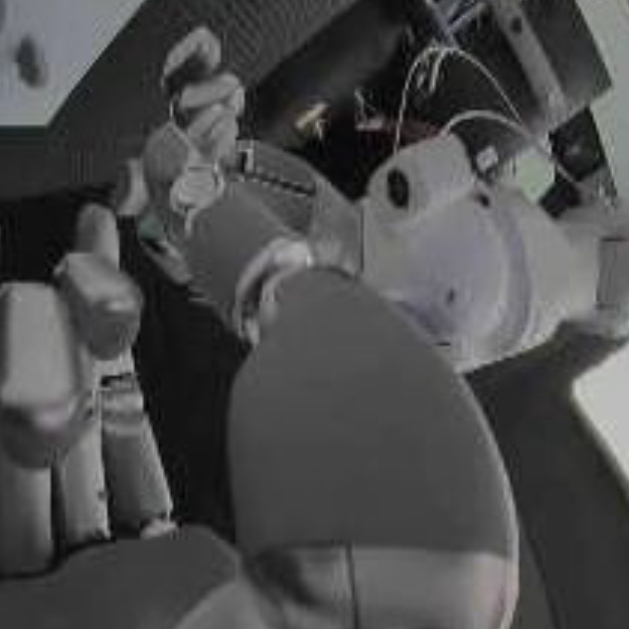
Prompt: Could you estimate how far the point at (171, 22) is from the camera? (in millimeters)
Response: 308

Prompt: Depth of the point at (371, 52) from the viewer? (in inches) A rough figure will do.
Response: 52

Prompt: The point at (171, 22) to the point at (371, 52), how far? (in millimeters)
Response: 1194

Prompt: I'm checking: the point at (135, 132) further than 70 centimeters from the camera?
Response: No.

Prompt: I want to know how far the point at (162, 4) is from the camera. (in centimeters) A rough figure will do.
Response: 27

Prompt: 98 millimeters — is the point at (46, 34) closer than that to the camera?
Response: No.

